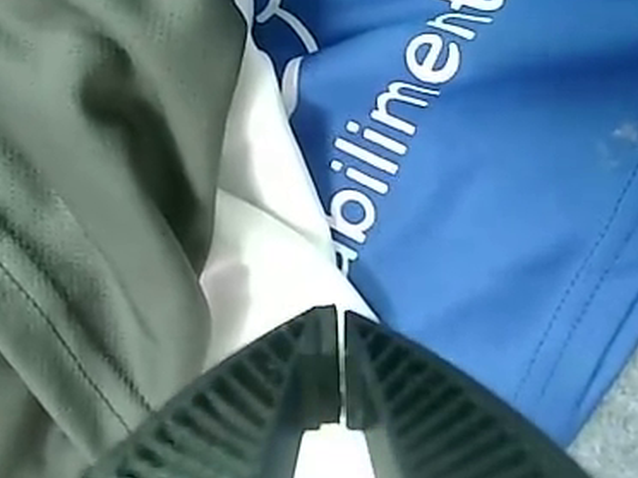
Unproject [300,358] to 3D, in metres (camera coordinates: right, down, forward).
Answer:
(-0.003, 0.018, 0.118)

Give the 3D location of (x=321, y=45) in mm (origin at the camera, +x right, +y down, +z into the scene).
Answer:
(1, -53, 211)

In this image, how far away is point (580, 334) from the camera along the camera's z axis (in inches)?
8.14

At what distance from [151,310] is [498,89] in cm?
10.2

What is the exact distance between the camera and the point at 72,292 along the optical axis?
191mm

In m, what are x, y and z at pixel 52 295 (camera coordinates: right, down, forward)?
(-0.062, 0.013, 0.188)

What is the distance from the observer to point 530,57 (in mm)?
188

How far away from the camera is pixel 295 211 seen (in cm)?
21.1

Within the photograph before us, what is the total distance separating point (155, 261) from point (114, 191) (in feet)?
0.065

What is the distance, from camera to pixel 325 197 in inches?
8.61

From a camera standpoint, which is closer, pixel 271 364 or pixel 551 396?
pixel 271 364

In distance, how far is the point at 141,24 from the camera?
0.525ft

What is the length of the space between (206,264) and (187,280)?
0.064 feet

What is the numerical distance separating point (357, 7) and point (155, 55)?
0.064 metres

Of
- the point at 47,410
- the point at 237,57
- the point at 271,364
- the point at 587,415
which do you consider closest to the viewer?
the point at 271,364

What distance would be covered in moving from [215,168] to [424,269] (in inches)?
2.62

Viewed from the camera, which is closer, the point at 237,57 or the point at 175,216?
the point at 237,57

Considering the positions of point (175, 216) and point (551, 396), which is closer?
point (175, 216)

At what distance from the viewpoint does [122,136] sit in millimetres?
172

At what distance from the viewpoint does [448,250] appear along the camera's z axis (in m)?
0.212

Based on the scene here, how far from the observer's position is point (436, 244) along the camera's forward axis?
0.213m

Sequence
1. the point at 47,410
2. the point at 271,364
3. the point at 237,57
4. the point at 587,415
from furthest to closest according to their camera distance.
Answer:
1. the point at 587,415
2. the point at 47,410
3. the point at 237,57
4. the point at 271,364

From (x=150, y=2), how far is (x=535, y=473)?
119 mm
